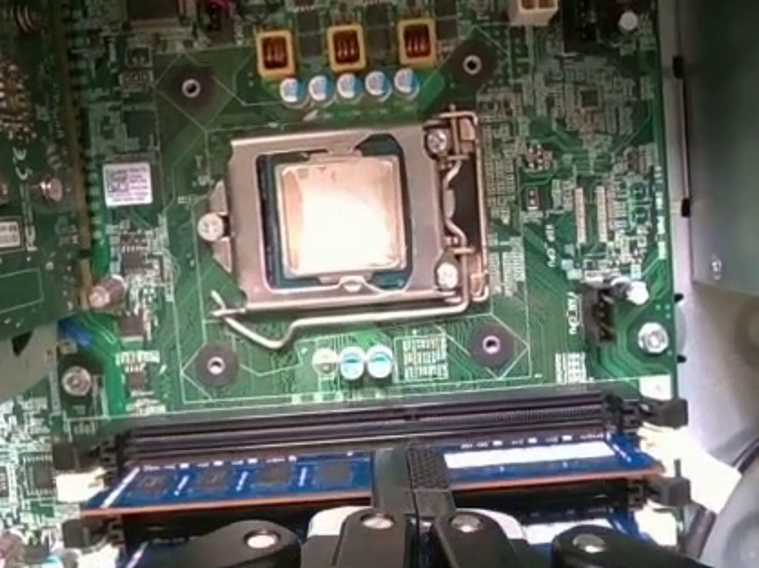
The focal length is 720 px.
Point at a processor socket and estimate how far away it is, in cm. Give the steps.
Pixel: (313, 215)
Endpoints: (211, 248), (482, 216)
Apparent size = √((482 - 211)² + (248 - 216)²) = 273 px
Actual size ≈ 7.3 cm
Distance from the camera = focal length · actual size / apparent size = 720 · 7.3 / 273 = 19.3 cm
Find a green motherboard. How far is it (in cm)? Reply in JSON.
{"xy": [422, 88], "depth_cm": 19.0}
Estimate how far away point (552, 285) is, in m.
0.19
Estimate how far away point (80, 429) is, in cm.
19.9
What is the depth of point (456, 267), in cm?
19.2
